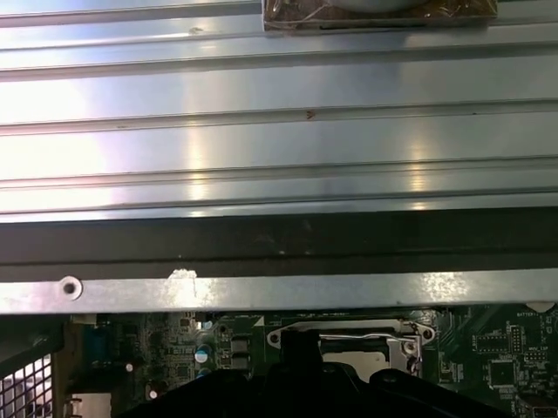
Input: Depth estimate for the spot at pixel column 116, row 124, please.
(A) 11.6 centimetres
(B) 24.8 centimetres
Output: B
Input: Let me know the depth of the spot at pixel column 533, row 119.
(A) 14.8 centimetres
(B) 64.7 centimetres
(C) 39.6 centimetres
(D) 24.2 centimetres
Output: D
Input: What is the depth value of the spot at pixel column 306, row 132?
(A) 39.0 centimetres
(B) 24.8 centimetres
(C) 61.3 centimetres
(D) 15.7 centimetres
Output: B
